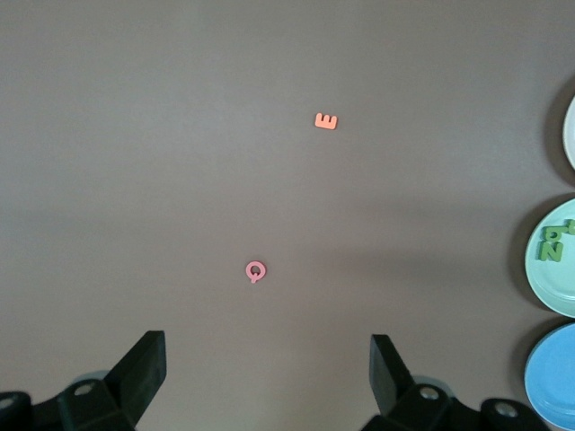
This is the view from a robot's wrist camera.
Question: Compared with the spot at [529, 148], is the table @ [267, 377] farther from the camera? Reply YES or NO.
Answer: YES

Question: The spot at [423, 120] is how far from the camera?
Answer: 0.536 metres

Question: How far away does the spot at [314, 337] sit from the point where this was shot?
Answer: 0.610 metres

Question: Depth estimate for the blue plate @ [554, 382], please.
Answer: 0.588 metres

